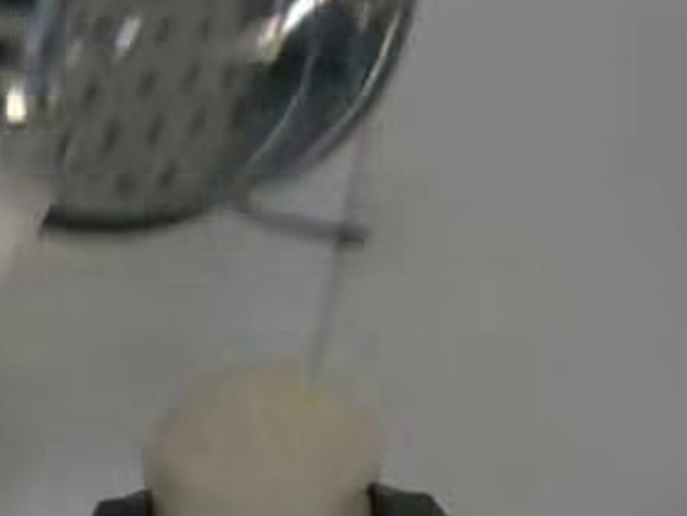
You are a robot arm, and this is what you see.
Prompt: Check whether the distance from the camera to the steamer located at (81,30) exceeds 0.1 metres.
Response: Yes

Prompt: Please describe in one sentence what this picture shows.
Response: A blurry close-up shows a pale, rounded object between dark gripper tips at the bottom, with a shiny, perforated metal vessel at the upper left against a plain grey-white surface.

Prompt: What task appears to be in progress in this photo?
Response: Moving a pale, rounded item

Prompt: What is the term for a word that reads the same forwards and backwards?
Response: A palindrome

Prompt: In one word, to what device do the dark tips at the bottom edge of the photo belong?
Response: Gripper

